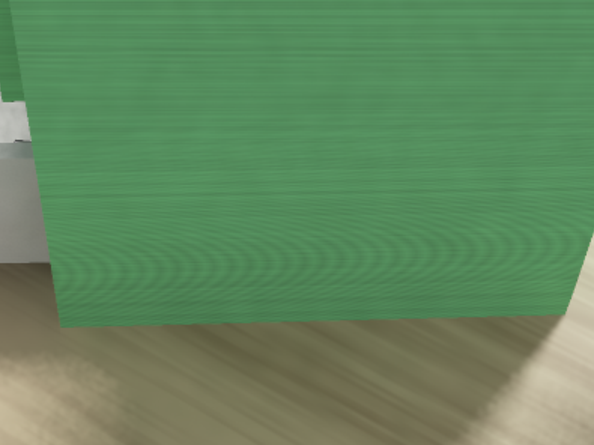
Prompt: Is point column 208, row 236 nearer to the point the photo was taken from than point column 469, row 26? Write 1 for yes and 0 for no.
Response: 0

Prompt: If I'm looking through this camera, how far away is point column 142, row 116? No need to be exact.
Response: 425 millimeters.

Prompt: In terms of depth, which comes first from the camera: point column 376, row 56 or point column 112, row 405?
Response: Point column 376, row 56.

Prompt: depth from camera for point column 256, row 280
No need to be exact.
Response: 497 millimeters.

Prompt: What's the distance from my viewpoint to point column 306, row 87? No need to be exact.
Response: 419 millimeters.

Prompt: Tell me the distance between point column 469, row 26 and point column 142, row 116. No need to be exact.
Response: 111 millimeters.

